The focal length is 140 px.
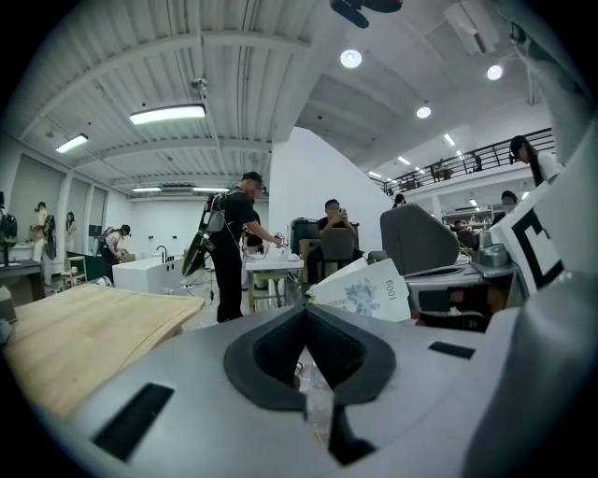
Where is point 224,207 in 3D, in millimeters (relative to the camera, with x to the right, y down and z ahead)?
(-694, -252, 1159)

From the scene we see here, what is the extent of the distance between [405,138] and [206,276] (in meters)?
9.209

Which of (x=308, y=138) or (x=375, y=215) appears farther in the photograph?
(x=375, y=215)

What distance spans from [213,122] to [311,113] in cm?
450.8

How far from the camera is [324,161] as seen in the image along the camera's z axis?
3.282 m

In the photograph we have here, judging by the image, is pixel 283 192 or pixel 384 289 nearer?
pixel 384 289

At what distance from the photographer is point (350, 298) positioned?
15.6cm

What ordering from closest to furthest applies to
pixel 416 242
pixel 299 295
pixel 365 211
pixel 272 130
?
1. pixel 416 242
2. pixel 299 295
3. pixel 272 130
4. pixel 365 211

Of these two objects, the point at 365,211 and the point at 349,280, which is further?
the point at 365,211

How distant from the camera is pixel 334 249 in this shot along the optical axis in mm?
1717

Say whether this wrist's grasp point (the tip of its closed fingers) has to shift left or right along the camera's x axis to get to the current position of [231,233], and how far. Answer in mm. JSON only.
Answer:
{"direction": "left", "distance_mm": 644}

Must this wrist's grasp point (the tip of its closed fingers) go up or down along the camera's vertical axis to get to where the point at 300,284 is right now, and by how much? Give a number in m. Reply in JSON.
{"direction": "down", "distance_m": 0.365}

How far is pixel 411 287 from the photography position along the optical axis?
0.111 metres

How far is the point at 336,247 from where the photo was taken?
171.1cm

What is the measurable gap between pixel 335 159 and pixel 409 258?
3689 millimetres

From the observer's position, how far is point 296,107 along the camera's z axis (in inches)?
56.59

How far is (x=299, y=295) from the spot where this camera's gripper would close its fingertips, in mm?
1165

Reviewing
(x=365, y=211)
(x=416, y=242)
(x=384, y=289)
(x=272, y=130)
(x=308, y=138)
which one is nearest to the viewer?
(x=384, y=289)

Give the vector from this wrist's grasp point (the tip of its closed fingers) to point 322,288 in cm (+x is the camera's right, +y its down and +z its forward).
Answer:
(1.9, 1.6, 7.1)

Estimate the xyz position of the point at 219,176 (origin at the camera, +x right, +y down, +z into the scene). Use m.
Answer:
(-2.436, -1.730, 3.617)

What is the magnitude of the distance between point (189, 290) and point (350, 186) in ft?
14.479

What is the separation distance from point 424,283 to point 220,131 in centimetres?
310.9

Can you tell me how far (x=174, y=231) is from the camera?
361.1 centimetres

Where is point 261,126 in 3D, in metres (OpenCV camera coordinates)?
(-0.704, -1.876, 2.014)

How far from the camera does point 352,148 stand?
6.542 meters

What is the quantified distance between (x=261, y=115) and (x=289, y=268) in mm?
2294

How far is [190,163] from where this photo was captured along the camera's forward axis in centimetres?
281.5
